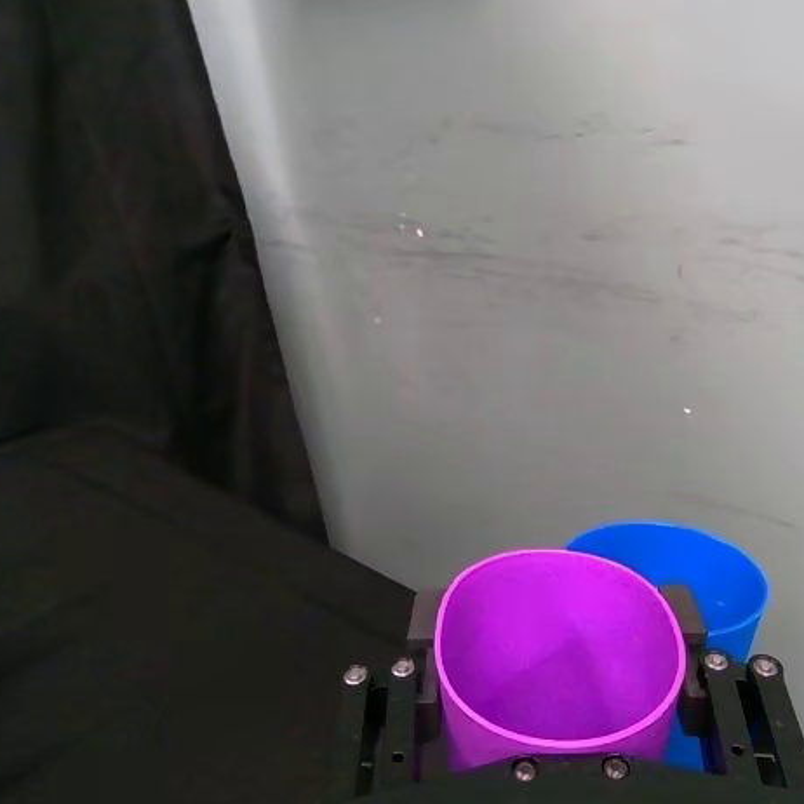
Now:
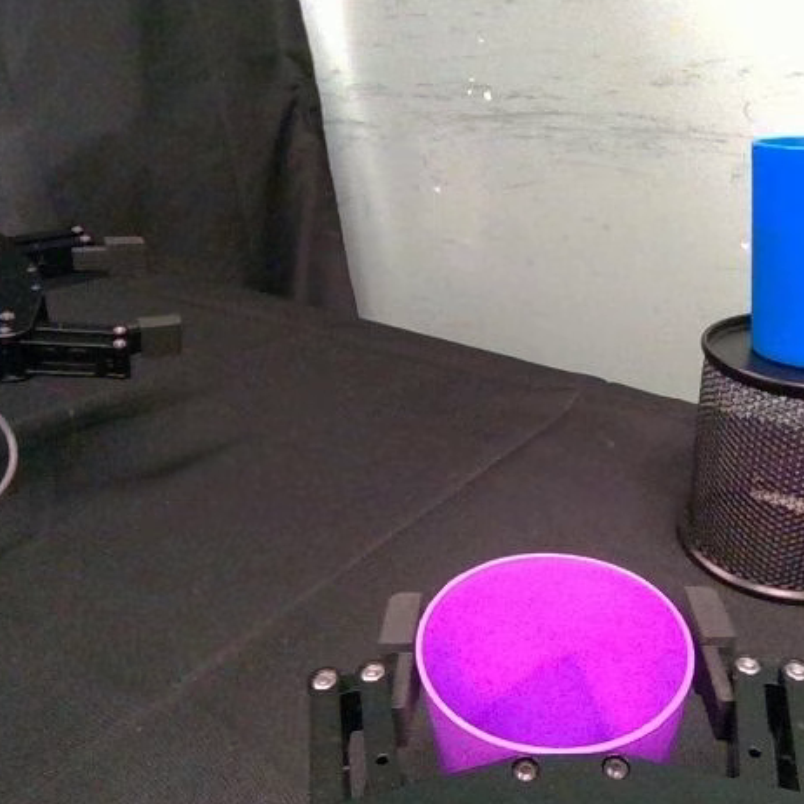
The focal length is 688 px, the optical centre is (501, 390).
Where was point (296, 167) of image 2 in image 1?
[229, 302]
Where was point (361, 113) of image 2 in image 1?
[299, 237]
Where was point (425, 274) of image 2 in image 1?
[372, 402]
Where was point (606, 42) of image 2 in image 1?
[533, 190]
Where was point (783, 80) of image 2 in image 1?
[720, 245]
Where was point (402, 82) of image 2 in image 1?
[336, 212]
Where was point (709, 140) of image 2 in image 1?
[643, 298]
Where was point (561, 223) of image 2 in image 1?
[501, 368]
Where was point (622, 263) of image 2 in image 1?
[565, 415]
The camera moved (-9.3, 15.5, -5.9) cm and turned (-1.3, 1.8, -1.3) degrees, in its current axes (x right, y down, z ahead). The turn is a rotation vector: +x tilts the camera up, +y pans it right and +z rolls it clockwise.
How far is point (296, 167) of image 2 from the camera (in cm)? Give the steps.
Match in image 1: (229, 302)
Lens distortion: small
Without the rotation = (229, 302) rotated by (1.3, -1.8, 1.3) degrees = (205, 278)
Shift in y = 278 - 167 = 111 px
Pixels from centre = 278 - 390 = -112 px
Depth = (focal length × move down - pixels from centre × move ahead) / shift = (688 × 15.5 - (-112) × (-5.9)) / 111 = (10664 - 660.8) / 111 = 10003.2 / 111 = 90.1 cm
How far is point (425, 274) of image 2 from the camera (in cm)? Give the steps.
Match in image 1: (372, 402)
Lens distortion: small
Without the rotation = (372, 402) rotated by (1.3, -1.8, 1.3) degrees = (349, 383)
Shift in y = 383 - 274 = 109 px
Pixels from centre = 383 - 390 = -7 px
Depth = (focal length × move down - pixels from centre × move ahead) / shift = (688 × 15.5 - (-7) × (-5.9)) / 109 = (10664 - 41.3) / 109 = 10622.7 / 109 = 97.5 cm
